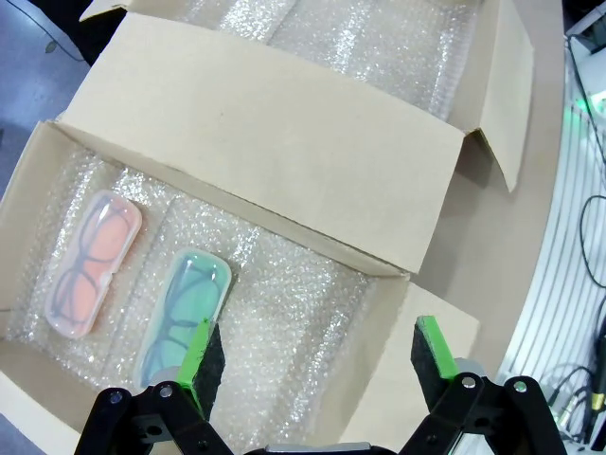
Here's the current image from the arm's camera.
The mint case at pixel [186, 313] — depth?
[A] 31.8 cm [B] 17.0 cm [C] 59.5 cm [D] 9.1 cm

A

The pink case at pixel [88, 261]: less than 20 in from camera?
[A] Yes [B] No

A

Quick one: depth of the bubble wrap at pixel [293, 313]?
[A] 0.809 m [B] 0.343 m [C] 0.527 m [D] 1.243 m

B

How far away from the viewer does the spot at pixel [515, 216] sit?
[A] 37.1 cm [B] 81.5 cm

A

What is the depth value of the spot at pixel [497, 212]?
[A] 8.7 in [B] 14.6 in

B

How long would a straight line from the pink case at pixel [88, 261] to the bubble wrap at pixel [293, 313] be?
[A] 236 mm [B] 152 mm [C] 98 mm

A

